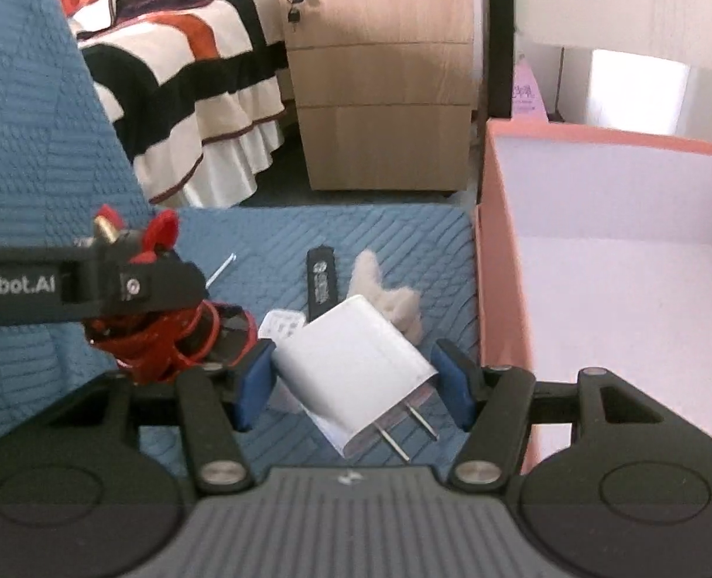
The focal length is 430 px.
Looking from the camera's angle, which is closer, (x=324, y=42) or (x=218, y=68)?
(x=218, y=68)

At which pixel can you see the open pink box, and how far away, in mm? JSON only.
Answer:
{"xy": [638, 303], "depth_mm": 325}

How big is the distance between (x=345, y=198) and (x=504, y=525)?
1126mm

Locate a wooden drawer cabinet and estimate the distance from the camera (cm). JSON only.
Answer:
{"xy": [380, 87], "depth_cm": 88.7}

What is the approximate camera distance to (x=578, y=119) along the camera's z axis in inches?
42.56

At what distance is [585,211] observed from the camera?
366 millimetres

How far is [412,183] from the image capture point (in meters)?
1.07

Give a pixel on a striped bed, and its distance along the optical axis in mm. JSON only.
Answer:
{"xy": [181, 69], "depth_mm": 597}

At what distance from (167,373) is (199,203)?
1.732ft

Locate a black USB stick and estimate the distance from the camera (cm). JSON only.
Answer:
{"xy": [322, 280], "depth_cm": 36.7}

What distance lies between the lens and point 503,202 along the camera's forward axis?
247 millimetres

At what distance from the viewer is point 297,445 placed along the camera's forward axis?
10.95 inches

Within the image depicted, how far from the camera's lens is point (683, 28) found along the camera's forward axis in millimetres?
251

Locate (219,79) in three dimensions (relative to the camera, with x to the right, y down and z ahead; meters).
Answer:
(-0.244, -0.366, 0.678)

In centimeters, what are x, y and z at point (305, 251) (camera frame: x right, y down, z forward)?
(-4.7, -3.5, 41.1)

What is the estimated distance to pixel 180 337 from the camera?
181 millimetres

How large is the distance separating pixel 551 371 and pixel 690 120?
0.56 meters

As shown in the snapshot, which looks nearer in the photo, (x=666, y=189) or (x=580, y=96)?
(x=666, y=189)

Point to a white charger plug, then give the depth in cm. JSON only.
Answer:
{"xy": [354, 362], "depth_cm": 12.8}

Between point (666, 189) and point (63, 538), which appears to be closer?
point (63, 538)

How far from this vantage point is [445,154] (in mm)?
997

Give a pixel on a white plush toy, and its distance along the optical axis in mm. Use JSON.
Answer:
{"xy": [392, 300], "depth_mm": 305}

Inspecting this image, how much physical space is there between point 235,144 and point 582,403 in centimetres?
80.3
